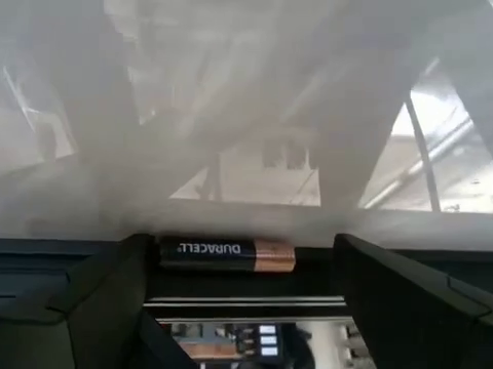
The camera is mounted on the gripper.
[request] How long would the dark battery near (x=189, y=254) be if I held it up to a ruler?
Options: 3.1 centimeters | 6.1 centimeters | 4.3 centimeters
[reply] 4.3 centimeters
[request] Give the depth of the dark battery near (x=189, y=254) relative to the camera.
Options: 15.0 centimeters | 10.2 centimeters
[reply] 10.2 centimeters
